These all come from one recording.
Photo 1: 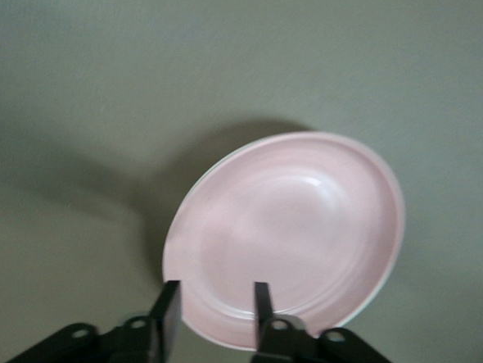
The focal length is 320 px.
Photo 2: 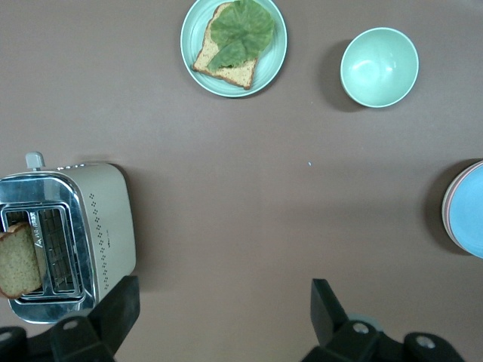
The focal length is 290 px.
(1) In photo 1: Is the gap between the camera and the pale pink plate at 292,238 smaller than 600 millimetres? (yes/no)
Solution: yes
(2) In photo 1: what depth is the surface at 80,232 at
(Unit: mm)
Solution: about 245 millimetres
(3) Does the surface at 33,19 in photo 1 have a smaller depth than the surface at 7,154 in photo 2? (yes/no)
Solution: yes
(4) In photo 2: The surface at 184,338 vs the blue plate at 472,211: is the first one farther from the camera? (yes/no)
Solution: yes
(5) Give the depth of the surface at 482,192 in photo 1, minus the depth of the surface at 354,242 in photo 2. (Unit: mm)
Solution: -304 millimetres
